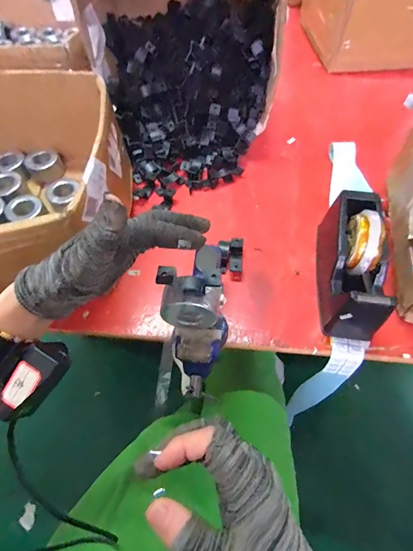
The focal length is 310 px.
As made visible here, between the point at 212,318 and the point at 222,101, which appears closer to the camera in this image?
the point at 212,318

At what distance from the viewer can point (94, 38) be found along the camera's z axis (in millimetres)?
567

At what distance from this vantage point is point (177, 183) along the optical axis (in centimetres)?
60.2

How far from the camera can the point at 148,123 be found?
0.612 metres

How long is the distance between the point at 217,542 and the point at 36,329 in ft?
0.686

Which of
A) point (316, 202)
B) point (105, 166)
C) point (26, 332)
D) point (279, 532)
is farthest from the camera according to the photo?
point (316, 202)

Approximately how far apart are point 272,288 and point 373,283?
141mm

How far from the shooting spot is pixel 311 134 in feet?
2.256

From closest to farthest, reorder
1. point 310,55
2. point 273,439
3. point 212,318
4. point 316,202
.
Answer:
point 212,318 → point 273,439 → point 316,202 → point 310,55

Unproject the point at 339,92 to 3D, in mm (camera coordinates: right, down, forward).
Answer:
(326, -448, 759)

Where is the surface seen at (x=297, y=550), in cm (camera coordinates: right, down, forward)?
(5.6, 17.0, 19.2)

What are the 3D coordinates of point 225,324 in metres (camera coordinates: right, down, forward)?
(0.027, 0.071, 0.446)

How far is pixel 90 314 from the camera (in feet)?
1.581

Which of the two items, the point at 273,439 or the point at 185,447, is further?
the point at 273,439

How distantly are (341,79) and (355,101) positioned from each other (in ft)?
0.262

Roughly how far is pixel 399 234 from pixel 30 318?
1.629 ft

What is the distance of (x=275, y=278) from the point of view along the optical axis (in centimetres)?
50.2

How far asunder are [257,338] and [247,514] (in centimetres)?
26.9

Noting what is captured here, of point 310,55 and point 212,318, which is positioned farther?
point 310,55

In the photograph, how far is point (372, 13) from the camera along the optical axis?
0.690m

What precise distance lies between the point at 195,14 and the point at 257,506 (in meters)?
0.739

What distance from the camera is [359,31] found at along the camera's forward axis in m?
0.722

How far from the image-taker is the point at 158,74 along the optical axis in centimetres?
60.3
